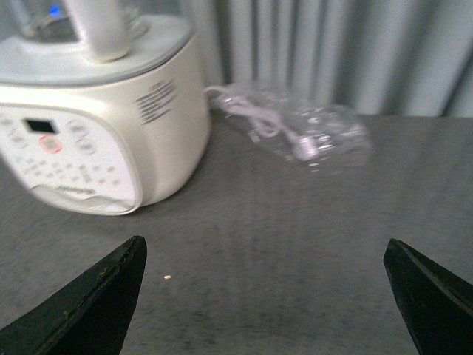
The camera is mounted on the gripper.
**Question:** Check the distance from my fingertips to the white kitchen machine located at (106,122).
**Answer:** Looks like 20.1 cm.

